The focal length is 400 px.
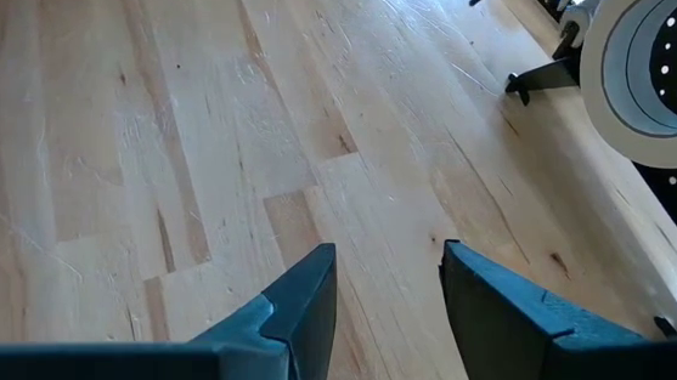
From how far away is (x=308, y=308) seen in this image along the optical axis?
0.068 m

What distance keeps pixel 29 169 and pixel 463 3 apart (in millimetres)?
452

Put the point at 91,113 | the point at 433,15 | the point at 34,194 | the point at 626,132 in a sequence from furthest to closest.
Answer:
the point at 433,15 → the point at 91,113 → the point at 34,194 → the point at 626,132

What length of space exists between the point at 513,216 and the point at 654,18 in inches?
6.35

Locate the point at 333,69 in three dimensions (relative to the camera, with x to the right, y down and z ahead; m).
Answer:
(-0.004, -0.113, 0.370)

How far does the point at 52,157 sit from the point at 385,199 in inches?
9.52

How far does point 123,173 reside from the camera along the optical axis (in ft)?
0.941

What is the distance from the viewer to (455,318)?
9.4cm

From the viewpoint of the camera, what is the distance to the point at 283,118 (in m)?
0.332

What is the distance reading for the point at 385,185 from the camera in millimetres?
314

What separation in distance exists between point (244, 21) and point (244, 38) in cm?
2.4

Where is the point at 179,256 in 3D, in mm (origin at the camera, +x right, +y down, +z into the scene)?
(-104, 44, 263)

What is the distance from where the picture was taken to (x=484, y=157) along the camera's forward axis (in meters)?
0.344

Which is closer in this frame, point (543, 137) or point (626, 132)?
point (626, 132)

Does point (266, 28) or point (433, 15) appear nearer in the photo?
point (266, 28)

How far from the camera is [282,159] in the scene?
312 millimetres

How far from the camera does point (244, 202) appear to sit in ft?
0.947

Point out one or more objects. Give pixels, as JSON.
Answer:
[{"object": "clear tape roll", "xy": [663, 71]}]
